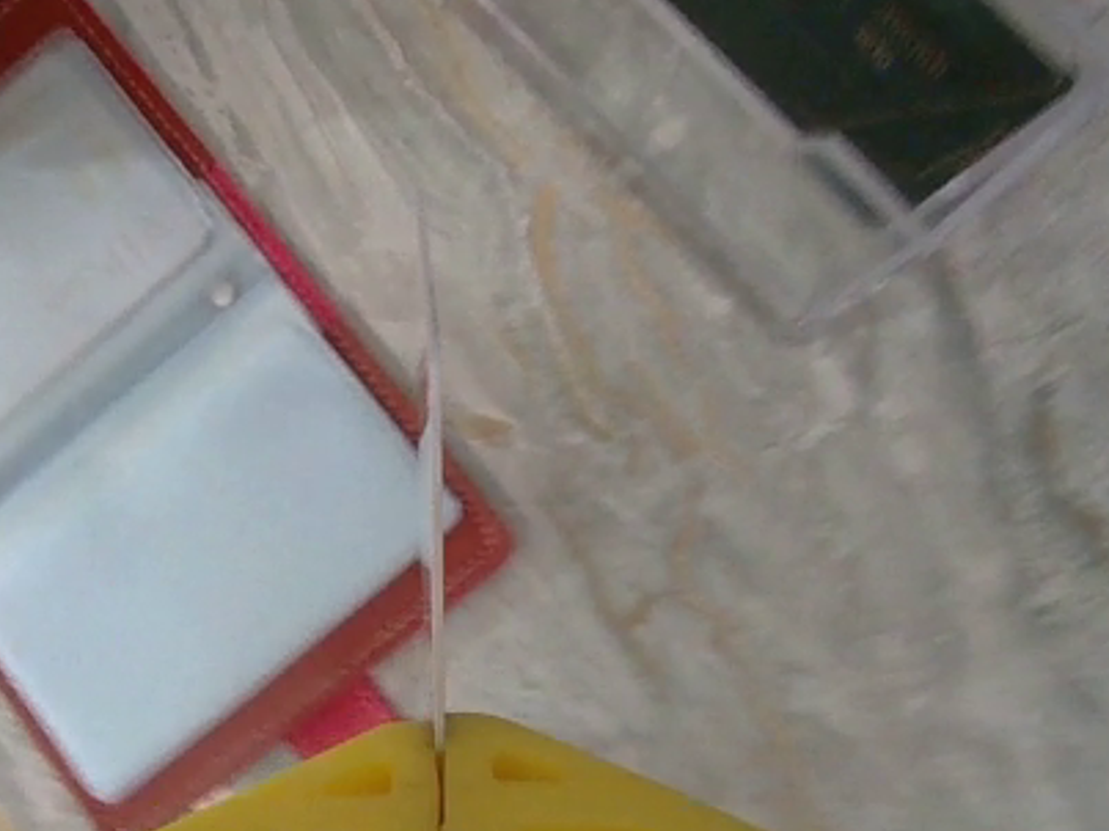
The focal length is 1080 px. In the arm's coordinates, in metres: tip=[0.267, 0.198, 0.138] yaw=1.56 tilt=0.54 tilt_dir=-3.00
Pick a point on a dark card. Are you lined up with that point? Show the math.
Dark card: pixel (837, 9)
Going straight down, the gripper lands at: (493, 601)
Error right in the image ≈ 0.063 m
Error up in the image ≈ 0.102 m
Image right, in the arm's axes = (cos(yaw), sin(yaw)) = (cos(1.56), sin(1.56)) = (0.011, 1.000)
Image up, in the arm's axes = (-sin(yaw), cos(yaw)) = (-1.000, 0.011)
Move = error right · image right + error up · image up = 0.063 · (0.011, 1.000) + 0.102 · (-1.000, 0.011) = (-0.101, 0.064) m
Target = tip + move = (0.267, 0.198) + (-0.101, 0.064) = (0.166, 0.262) m
Distance to move = √((-0.101)² + 0.064²) = 0.120 m
Lined up (within 0.02 m)? 0.120 ≥ 0.02, so no
